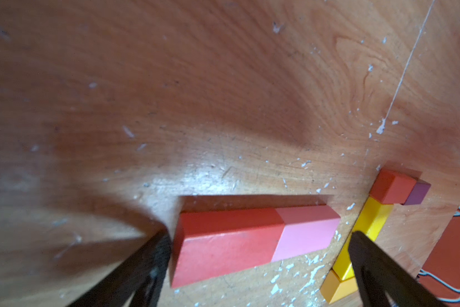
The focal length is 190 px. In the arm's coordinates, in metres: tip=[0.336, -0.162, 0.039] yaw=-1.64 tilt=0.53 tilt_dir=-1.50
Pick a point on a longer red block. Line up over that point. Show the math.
Longer red block: pixel (223, 242)
Where the gripper would land: (250, 230)
Gap right in the picture ≈ -0.015 m
Gap up in the picture ≈ 0.001 m
Picture right, in the arm's axes = (cos(yaw), sin(yaw)) = (cos(-1.64), sin(-1.64)) = (-0.069, -0.998)
Picture up, in the arm's axes = (-sin(yaw), cos(yaw)) = (0.998, -0.069)
Move = gap right × picture right + gap up × picture up = -0.015 × (-0.069, -0.998) + 0.001 × (0.998, -0.069) = (0.002, 0.015) m
Goal = tip + move = (0.336, -0.162) + (0.002, 0.015) = (0.338, -0.147) m
Length of the move = √(0.002² + 0.015²) = 0.015 m
Lined up to begin with (within 0.02 m)? 0.015 < 0.02, so yes
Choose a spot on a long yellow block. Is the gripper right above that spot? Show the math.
Long yellow block: pixel (371, 220)
Where the gripper would land: (250, 230)
Gap right in the picture ≈ 0.137 m
Gap up in the picture ≈ -0.064 m (as if seen from straight overhead; perspective puts the point's pixel above the landing spot)
Picture right, in the arm's axes = (cos(yaw), sin(yaw)) = (cos(-1.64), sin(-1.64)) = (-0.069, -0.998)
Picture up, in the arm's axes = (-sin(yaw), cos(yaw)) = (0.998, -0.069)
Move = gap right × picture right + gap up × picture up = 0.137 × (-0.069, -0.998) + (-0.064) × (0.998, -0.069) = (-0.073, -0.132) m
Goal = tip + move = (0.336, -0.162) + (-0.073, -0.132) = (0.263, -0.294) m
Length of the move = √((-0.073)² + (-0.132)²) = 0.151 m
Lined up (within 0.02 m)? 0.151 ≥ 0.02, so no
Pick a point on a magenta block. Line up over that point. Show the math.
Magenta block: pixel (312, 222)
Where the gripper would land: (250, 230)
Gap right in the picture ≈ 0.047 m
Gap up in the picture ≈ -0.018 m (as if seen from straight overhead; perspective puts the point's pixel above the landing spot)
Picture right, in the arm's axes = (cos(yaw), sin(yaw)) = (cos(-1.64), sin(-1.64)) = (-0.069, -0.998)
Picture up, in the arm's axes = (-sin(yaw), cos(yaw)) = (0.998, -0.069)
Move = gap right × picture right + gap up × picture up = 0.047 × (-0.069, -0.998) + (-0.018) × (0.998, -0.069) = (-0.021, -0.046) m
Goal = tip + move = (0.336, -0.162) + (-0.021, -0.046) = (0.315, -0.208) m
Length of the move = √((-0.021)² + (-0.046)²) = 0.051 m
Lined up to begin with (within 0.02 m)? 0.051 ≥ 0.02, so no
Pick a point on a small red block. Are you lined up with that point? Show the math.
Small red block: pixel (393, 185)
Where the gripper would land: (250, 230)
Gap right in the picture ≈ 0.154 m
Gap up in the picture ≈ -0.029 m (as if seen from straight overhead; perspective puts the point's pixel above the landing spot)
Picture right, in the arm's axes = (cos(yaw), sin(yaw)) = (cos(-1.64), sin(-1.64)) = (-0.069, -0.998)
Picture up, in the arm's axes = (-sin(yaw), cos(yaw)) = (0.998, -0.069)
Move = gap right × picture right + gap up × picture up = 0.154 × (-0.069, -0.998) + (-0.029) × (0.998, -0.069) = (-0.040, -0.152) m
Goal = tip + move = (0.336, -0.162) + (-0.040, -0.152) = (0.296, -0.314) m
Length of the move = √((-0.040)² + (-0.152)²) = 0.157 m
Lined up (within 0.02 m)? 0.157 ≥ 0.02, so no
